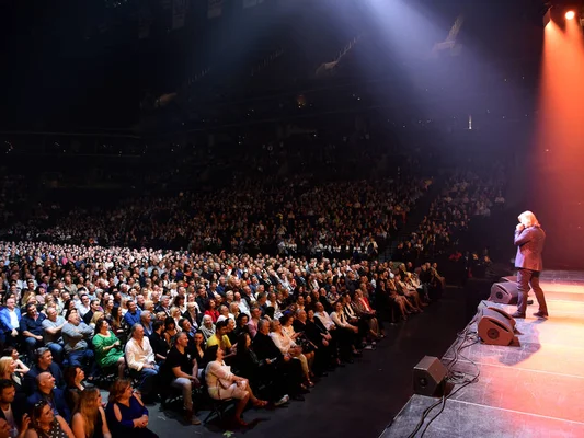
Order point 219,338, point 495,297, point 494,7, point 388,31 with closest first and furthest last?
point 219,338 → point 495,297 → point 494,7 → point 388,31

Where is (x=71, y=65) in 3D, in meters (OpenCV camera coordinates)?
(-14.90, -10.41, 30.93)

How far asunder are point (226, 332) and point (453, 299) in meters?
7.74

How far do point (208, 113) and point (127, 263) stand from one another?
20954mm

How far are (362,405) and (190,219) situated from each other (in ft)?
61.6

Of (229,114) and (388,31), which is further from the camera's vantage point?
(229,114)

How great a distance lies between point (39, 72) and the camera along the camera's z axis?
30.7 m

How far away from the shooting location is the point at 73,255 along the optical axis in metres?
15.0

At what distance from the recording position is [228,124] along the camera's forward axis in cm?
3196

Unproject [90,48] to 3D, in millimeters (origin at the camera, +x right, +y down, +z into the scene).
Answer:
(-13103, -11067, 29723)

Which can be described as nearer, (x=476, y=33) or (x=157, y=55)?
(x=476, y=33)

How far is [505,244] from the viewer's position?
14.6 meters

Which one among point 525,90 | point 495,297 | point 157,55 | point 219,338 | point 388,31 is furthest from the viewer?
point 157,55

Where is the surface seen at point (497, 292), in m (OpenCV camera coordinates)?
(3.12, 1.12, 7.05)

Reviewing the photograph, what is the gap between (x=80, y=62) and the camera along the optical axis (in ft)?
102

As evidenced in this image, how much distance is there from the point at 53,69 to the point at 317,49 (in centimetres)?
1782

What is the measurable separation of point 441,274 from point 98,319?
10449 millimetres

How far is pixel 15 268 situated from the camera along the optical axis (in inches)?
433

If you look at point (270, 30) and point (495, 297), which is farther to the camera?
point (270, 30)

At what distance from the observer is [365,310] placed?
8518 mm

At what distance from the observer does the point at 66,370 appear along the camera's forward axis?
405 centimetres

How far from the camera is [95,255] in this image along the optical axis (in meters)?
15.0

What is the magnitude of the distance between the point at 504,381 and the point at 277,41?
1196 inches
